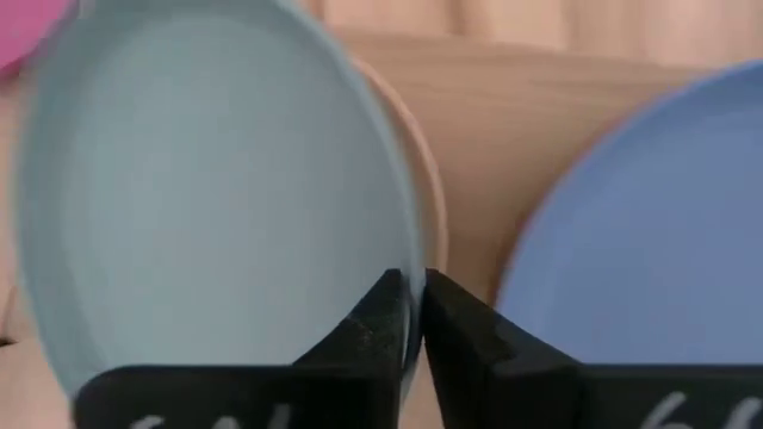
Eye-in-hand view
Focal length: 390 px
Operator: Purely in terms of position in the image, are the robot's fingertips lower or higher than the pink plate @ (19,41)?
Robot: lower
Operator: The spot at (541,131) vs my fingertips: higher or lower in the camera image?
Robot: higher
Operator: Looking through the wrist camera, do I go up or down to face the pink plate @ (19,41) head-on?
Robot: up
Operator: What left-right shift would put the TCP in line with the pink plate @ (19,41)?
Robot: left 27.9 cm
